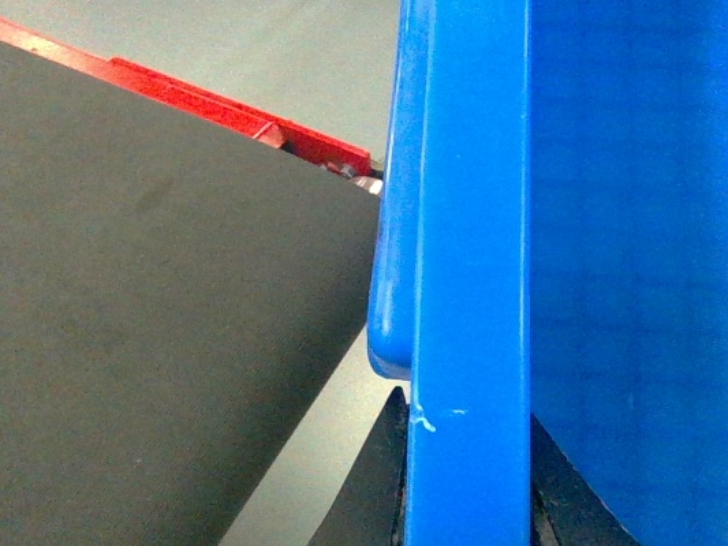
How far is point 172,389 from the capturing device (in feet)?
1.21

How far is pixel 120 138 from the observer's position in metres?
0.51

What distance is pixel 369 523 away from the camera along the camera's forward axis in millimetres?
71

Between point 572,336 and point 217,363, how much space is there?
0.24 m

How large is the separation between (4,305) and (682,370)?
0.44 m

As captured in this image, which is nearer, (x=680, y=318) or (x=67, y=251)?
(x=680, y=318)

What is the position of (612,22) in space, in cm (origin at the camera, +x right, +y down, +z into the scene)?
(12.2, -12.3, 26.5)

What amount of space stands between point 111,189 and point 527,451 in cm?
48.0

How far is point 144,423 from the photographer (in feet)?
1.17

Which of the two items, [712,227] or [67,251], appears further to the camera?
[67,251]

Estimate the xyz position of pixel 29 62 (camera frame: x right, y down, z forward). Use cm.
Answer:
(-33.5, -21.2, 57.8)

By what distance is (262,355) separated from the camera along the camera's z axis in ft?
1.26

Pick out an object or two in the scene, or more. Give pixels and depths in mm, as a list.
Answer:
- rail [242, 113]: 607 mm
- flat panel [124, 354]: 384 mm

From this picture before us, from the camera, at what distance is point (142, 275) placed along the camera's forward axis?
1.395 feet

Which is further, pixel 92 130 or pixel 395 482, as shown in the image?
pixel 92 130

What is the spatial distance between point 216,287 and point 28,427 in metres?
0.15

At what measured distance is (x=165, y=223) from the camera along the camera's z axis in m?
0.45

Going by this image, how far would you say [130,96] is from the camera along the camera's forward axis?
21.32 inches
